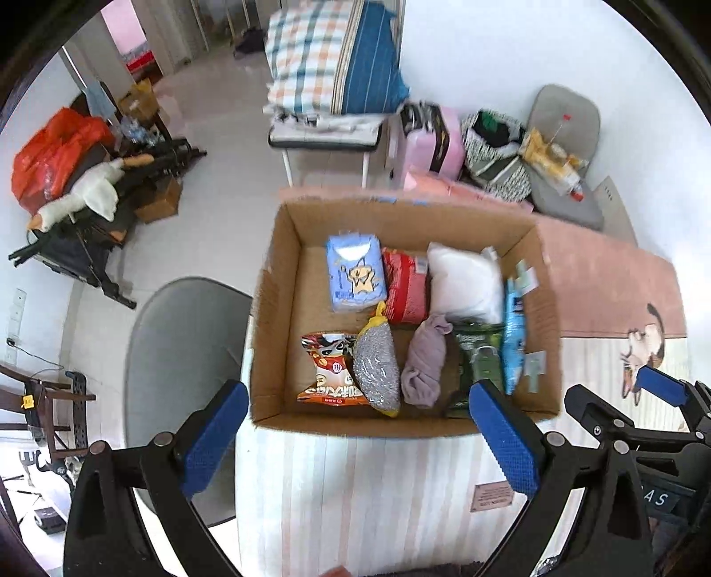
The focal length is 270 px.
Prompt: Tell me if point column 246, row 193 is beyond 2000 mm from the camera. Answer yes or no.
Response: No

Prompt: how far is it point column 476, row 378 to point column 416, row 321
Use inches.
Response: 4.2

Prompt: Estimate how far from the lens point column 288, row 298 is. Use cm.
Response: 34.5

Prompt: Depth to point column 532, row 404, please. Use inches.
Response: 10.8

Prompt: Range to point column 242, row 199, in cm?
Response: 127.8

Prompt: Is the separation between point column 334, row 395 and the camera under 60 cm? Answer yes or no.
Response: Yes

